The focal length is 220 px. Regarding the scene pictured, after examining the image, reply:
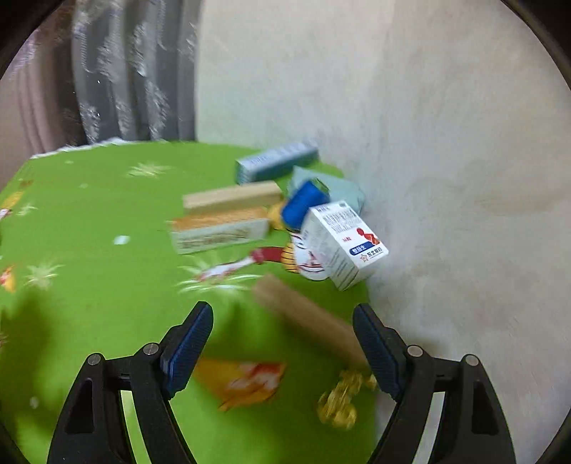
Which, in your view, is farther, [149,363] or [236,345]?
[236,345]

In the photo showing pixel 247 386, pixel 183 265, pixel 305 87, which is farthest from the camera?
pixel 305 87

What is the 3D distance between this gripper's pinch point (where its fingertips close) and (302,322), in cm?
3.0

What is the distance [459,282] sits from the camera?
0.10m

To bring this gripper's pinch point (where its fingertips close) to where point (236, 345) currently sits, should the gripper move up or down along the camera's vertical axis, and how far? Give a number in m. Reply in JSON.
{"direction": "down", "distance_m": 0.035}

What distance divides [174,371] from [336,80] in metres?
0.34

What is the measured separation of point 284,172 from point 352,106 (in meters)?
0.14

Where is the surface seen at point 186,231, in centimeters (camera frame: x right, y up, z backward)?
(-7.6, 1.1, -16.2)

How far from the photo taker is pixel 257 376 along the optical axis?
0.436 feet

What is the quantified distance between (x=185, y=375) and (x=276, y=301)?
0.09 metres

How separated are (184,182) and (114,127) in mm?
746

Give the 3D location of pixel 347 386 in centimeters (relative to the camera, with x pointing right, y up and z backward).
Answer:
(4.7, -10.4, -13.4)

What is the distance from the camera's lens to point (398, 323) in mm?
162

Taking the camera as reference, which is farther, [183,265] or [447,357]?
[183,265]

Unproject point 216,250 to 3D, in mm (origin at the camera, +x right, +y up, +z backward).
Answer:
(-59, -5, -190)

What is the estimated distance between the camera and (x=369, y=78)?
21.9 centimetres

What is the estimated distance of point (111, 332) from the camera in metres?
0.12

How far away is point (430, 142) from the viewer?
0.456ft

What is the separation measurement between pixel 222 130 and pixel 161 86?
19.79 inches

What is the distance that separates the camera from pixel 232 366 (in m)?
0.13

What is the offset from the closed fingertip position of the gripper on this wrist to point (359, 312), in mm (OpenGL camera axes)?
(36, 3, 28)

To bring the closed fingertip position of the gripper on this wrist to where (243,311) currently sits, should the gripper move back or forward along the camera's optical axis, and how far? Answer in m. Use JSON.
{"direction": "forward", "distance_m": 0.031}

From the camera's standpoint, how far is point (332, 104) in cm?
26.2

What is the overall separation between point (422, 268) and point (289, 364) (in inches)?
4.84

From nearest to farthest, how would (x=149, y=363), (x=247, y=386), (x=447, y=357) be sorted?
1. (x=149, y=363)
2. (x=447, y=357)
3. (x=247, y=386)

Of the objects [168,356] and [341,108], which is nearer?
[168,356]

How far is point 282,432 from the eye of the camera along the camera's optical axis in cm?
11.0
